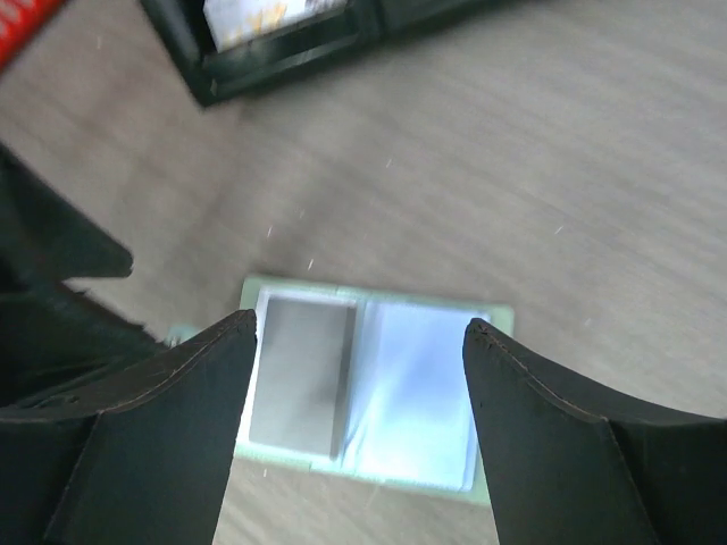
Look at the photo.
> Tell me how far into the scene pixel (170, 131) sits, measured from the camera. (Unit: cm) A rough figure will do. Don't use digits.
Thirty centimetres
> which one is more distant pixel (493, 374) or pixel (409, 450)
Pixel (409, 450)
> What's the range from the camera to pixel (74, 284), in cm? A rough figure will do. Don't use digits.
Twenty-nine centimetres
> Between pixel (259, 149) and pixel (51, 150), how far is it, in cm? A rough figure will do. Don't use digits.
Sixteen centimetres
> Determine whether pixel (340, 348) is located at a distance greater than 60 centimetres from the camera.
No
